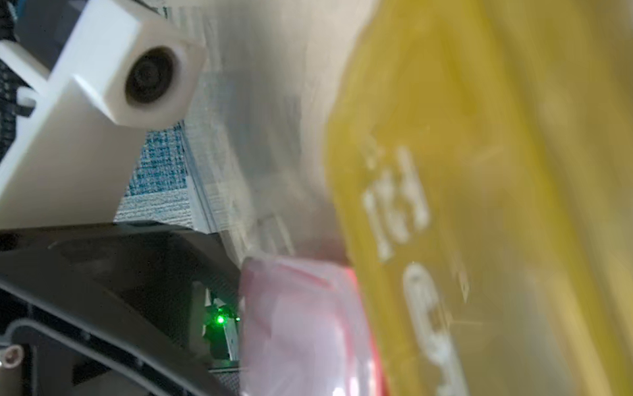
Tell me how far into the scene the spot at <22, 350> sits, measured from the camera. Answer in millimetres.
Maybe 135 millimetres.

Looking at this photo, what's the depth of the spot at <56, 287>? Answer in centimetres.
The camera is 13.3 centimetres from the spot at <56, 287>.

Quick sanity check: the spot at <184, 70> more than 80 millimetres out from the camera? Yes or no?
yes

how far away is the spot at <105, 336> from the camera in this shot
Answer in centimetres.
Estimated at 12.8 centimetres.

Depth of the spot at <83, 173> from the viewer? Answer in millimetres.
About 174 millimetres from the camera.

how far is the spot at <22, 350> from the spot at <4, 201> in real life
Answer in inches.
My estimate is 2.0 inches.

